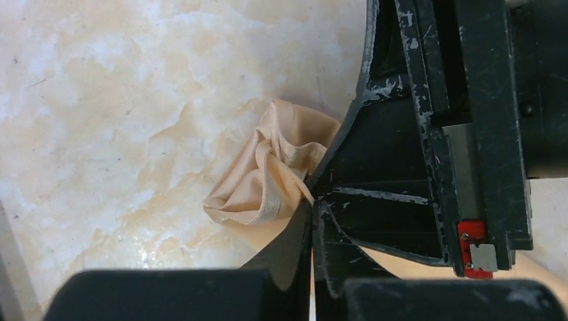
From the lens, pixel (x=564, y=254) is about 184 millimeters away.
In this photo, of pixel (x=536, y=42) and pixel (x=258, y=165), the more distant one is pixel (x=258, y=165).
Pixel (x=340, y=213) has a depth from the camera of 141 millimeters.
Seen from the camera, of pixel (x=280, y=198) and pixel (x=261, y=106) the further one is pixel (x=261, y=106).
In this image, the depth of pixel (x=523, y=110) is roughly 87 millimeters.
